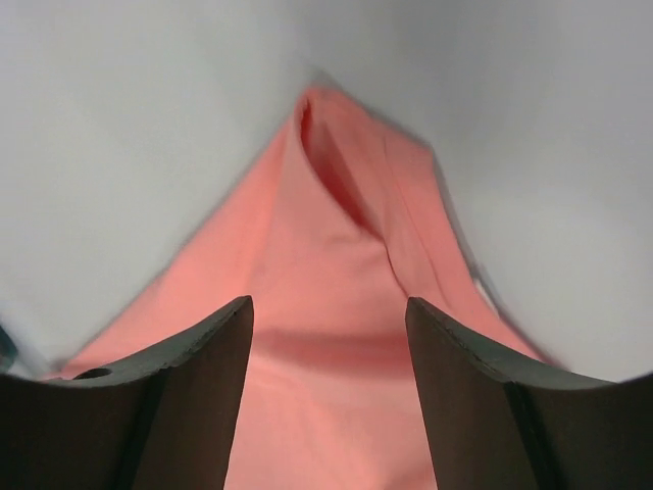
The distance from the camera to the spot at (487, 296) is 8.7 inches.
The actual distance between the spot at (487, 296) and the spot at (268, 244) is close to 5.9 inches.
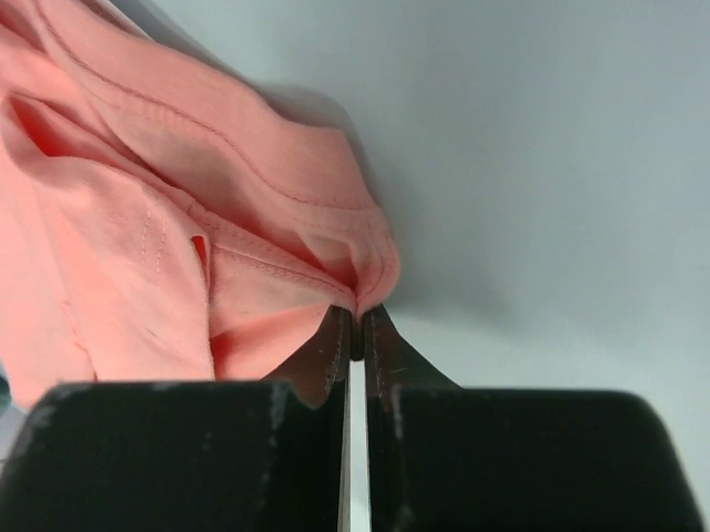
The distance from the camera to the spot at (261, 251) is 5.7 inches.
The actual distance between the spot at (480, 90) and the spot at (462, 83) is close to 0.2 inches.
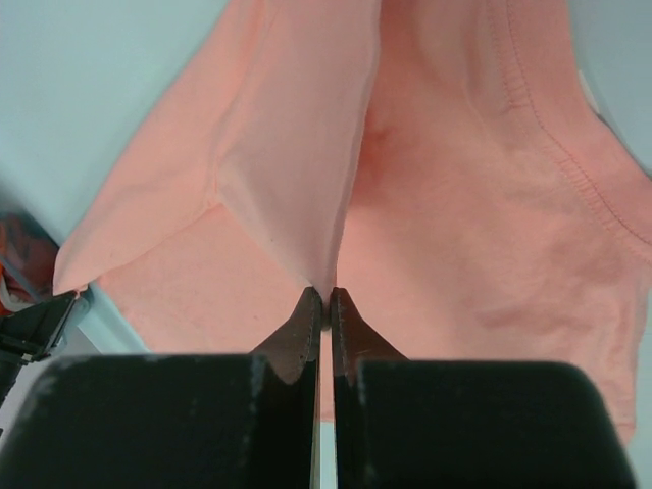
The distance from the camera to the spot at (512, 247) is 9.0 inches.
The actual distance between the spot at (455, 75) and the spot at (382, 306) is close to 7.2 inches.
